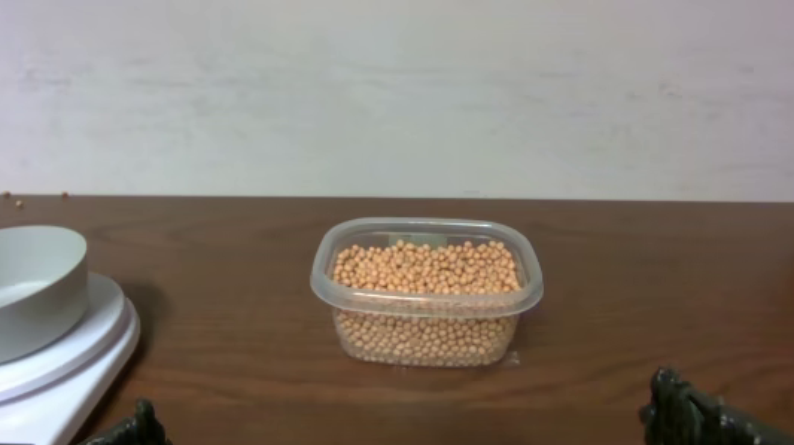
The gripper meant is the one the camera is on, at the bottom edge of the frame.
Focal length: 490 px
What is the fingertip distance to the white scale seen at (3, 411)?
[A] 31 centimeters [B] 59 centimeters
A
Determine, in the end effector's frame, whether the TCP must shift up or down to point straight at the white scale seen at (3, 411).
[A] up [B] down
B
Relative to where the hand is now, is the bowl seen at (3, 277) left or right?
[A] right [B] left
B
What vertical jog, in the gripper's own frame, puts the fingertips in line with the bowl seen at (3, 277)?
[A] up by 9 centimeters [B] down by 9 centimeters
B
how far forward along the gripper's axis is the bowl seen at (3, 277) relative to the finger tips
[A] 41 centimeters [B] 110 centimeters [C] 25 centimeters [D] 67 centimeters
C
